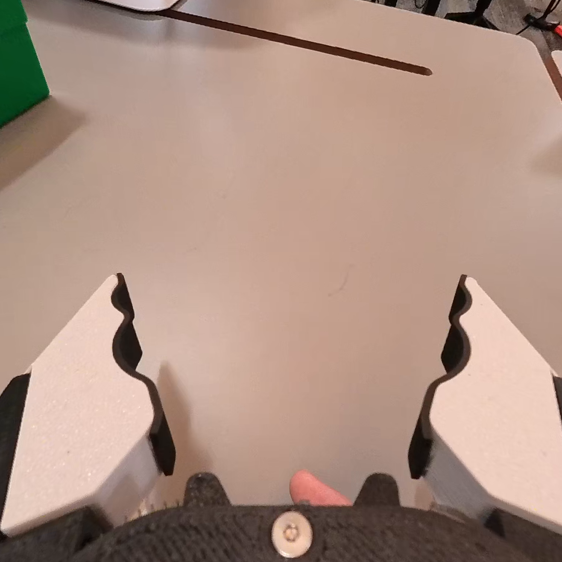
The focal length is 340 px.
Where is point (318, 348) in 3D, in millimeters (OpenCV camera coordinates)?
(22, 39, 193)

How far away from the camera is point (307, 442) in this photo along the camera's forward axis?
164 millimetres

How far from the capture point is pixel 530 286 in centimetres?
23.3

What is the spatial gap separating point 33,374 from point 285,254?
163 millimetres

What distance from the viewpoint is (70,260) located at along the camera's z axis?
0.209 meters

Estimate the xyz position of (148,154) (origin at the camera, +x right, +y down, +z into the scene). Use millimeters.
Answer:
(-99, -95, 268)

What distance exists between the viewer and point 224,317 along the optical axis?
19.8cm

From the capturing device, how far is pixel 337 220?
0.250 meters

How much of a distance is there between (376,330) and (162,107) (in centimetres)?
25.8

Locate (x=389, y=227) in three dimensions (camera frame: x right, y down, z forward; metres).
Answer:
(0.081, -0.039, 0.251)

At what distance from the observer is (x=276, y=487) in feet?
0.499

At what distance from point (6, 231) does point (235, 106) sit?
0.672 feet

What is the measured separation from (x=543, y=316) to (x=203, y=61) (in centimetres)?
37.1

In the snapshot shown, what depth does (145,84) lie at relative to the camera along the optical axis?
320 mm

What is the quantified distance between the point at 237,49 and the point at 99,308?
0.370 meters

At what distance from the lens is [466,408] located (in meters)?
0.070

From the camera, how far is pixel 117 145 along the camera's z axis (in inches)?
10.64

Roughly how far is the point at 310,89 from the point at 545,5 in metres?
3.845

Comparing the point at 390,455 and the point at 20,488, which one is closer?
the point at 20,488
